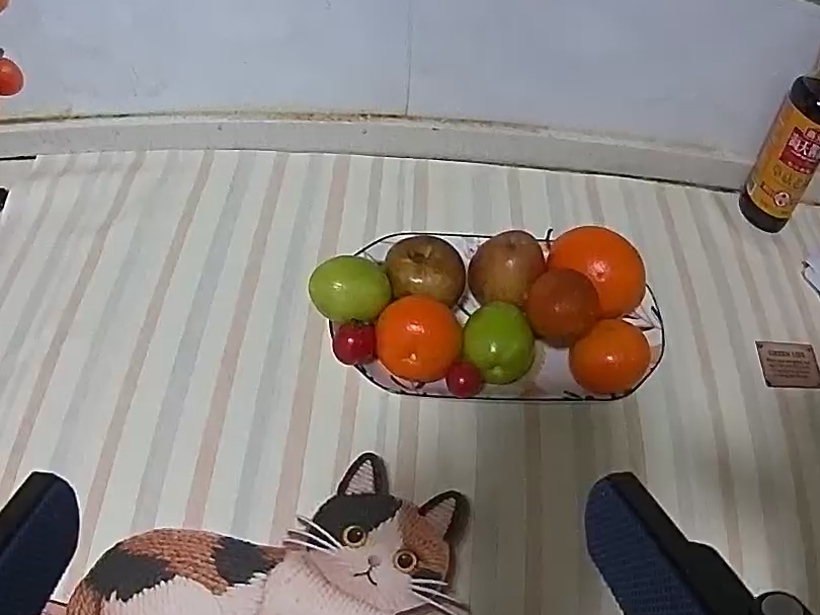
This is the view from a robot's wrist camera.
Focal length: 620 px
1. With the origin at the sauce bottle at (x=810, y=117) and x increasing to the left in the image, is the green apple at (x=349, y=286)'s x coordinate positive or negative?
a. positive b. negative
a
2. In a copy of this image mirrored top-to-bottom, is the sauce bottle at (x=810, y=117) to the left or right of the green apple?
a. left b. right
b
